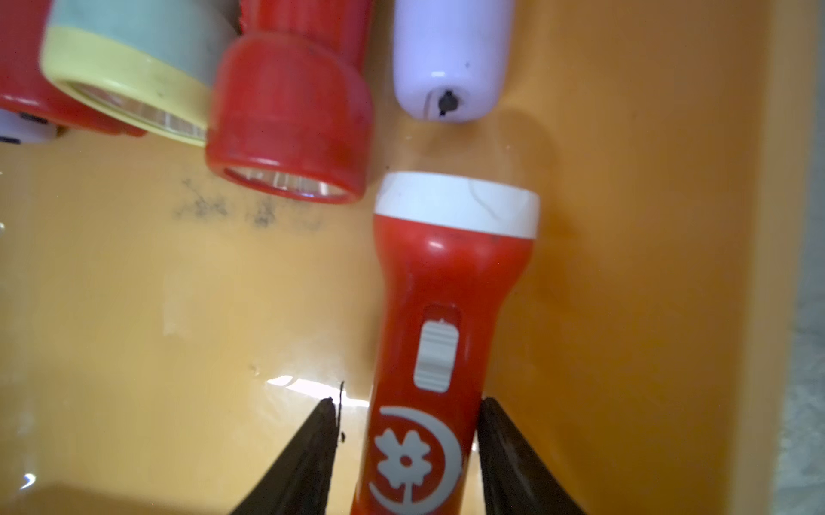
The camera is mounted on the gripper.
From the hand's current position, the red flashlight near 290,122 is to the left.
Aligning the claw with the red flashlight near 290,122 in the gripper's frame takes 1.3 in to the left and 3.3 in up.
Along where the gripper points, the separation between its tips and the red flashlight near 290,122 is 1.1 in.
